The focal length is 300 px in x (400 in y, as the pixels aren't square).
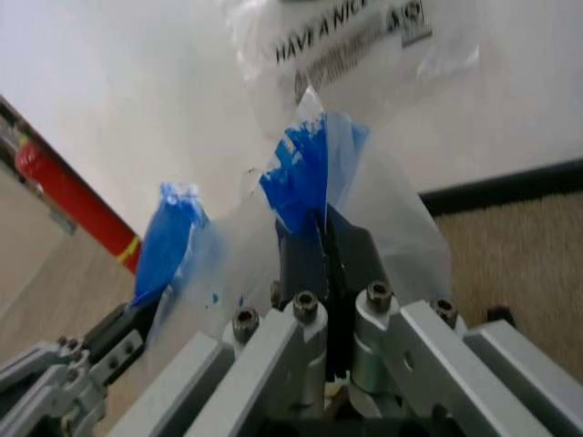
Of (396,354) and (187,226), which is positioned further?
(187,226)

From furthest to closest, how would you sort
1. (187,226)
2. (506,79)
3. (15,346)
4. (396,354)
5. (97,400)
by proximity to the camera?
(15,346), (506,79), (187,226), (97,400), (396,354)

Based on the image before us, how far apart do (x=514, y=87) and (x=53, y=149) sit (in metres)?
1.011

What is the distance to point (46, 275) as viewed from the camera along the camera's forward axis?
1492 mm

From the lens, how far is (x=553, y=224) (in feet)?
1.484

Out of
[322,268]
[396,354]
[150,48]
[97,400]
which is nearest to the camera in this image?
[396,354]

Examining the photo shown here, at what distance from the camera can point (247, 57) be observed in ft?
1.399

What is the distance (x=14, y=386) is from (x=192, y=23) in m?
0.420

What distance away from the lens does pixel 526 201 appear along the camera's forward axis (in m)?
0.487

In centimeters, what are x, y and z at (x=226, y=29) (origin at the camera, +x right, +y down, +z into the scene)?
(-9.6, -21.9, 45.0)

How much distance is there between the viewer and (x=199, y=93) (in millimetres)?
534

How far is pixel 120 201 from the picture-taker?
2.729 feet

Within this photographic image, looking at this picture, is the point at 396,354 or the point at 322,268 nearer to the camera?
the point at 396,354

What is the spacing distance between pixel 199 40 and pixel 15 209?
65.77 inches

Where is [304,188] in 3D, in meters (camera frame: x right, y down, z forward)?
(0.006, -0.010, 0.124)

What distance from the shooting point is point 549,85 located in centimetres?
38.7

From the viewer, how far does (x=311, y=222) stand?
0.121 m

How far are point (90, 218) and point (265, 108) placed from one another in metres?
0.711

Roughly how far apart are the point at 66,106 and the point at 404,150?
27.95 inches

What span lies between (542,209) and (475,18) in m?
0.269

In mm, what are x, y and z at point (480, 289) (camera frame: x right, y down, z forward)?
(300, 81, 462)

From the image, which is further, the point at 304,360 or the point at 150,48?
the point at 150,48

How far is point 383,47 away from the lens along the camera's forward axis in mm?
405
